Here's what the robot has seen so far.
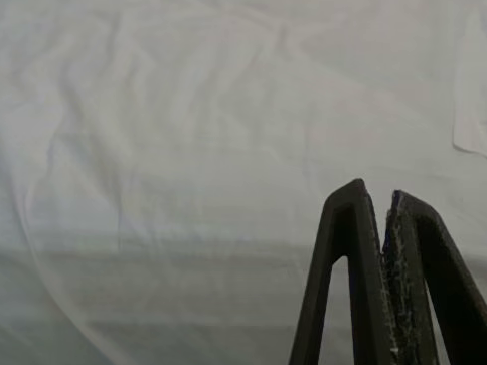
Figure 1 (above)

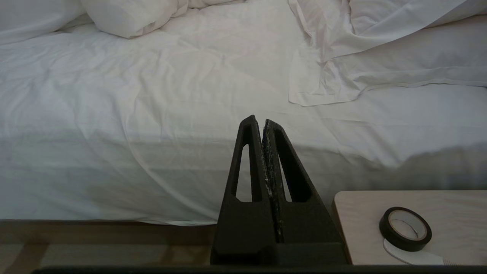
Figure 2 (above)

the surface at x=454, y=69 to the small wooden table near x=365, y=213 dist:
32 centimetres
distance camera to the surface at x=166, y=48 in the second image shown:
60 centimetres
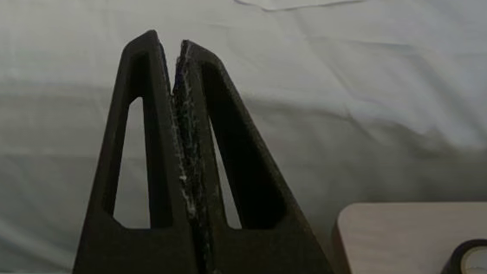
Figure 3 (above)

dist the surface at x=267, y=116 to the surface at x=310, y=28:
7 centimetres
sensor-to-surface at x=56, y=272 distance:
50 centimetres
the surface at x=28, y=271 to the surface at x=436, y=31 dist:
40 centimetres
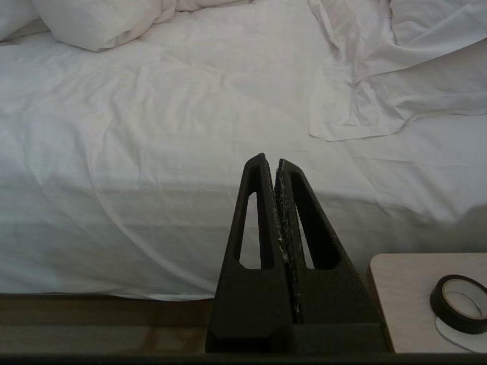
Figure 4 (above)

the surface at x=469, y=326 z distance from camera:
30 centimetres
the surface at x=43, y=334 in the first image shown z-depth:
45 centimetres
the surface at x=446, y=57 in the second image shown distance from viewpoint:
42 centimetres
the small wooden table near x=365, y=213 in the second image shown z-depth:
35 centimetres
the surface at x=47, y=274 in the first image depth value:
44 centimetres
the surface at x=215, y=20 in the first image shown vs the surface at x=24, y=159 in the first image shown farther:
The surface at x=215, y=20 in the first image shown
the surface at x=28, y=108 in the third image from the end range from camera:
43 centimetres
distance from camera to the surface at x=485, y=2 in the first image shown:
57 centimetres
